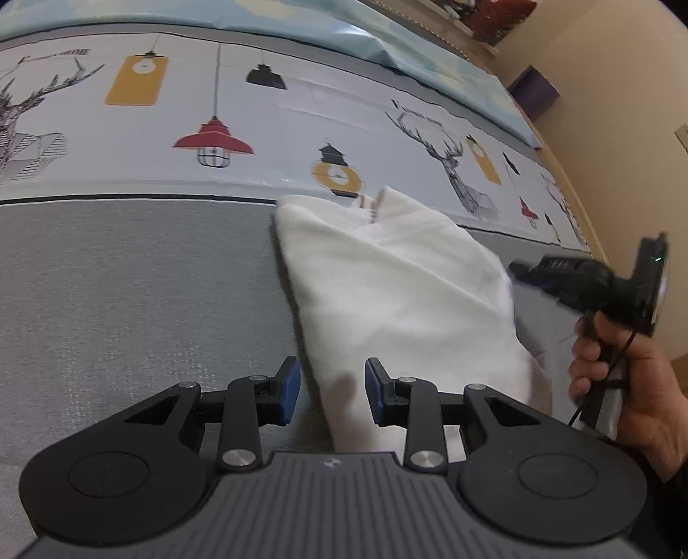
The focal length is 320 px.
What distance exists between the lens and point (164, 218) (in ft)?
0.726

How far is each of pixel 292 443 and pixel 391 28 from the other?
0.893 metres

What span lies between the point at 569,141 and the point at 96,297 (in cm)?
168.7

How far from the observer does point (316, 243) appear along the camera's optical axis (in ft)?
0.766

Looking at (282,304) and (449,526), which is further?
(282,304)

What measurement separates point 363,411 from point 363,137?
1.127 ft

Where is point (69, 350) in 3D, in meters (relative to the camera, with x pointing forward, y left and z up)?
(0.152, 0.171, -0.040)

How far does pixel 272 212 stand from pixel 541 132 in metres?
1.576

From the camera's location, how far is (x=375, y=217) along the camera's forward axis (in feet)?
0.904

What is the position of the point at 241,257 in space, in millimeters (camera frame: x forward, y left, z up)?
(240, 72, 24)

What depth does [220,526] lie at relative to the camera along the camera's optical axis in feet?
0.134

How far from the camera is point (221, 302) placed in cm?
21.9

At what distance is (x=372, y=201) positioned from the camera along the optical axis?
1.033 feet

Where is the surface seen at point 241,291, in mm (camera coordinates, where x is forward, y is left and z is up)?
(230, 68, -2)

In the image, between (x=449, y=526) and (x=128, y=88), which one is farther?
(x=128, y=88)

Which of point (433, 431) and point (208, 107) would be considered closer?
point (433, 431)

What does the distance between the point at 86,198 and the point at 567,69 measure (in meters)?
1.799

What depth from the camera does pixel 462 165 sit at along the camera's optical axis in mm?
505

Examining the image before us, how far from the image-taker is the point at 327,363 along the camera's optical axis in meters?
0.201

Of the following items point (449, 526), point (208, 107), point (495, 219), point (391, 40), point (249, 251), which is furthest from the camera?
point (391, 40)

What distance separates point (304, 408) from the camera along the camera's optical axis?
0.209 meters

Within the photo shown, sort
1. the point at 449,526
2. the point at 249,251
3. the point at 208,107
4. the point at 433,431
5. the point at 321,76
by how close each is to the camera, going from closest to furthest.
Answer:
1. the point at 449,526
2. the point at 433,431
3. the point at 249,251
4. the point at 208,107
5. the point at 321,76

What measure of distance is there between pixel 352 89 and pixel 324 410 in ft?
1.535
